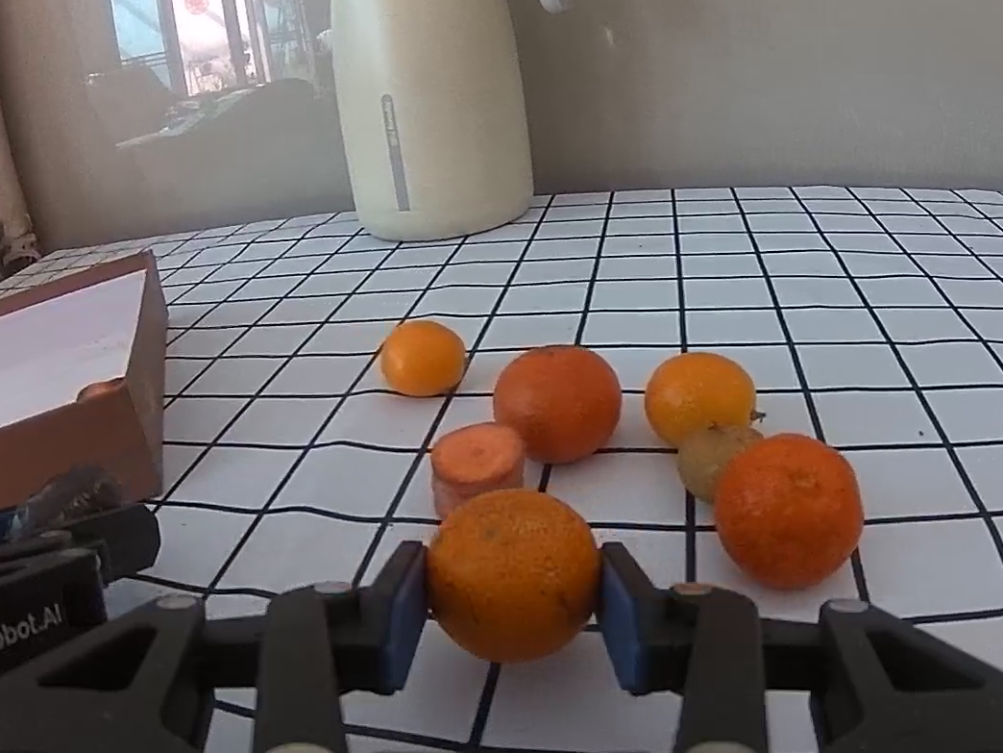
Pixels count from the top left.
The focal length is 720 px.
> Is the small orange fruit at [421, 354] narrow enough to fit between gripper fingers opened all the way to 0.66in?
No
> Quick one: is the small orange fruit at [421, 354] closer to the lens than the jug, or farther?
closer
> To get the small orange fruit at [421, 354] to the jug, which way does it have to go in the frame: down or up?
up
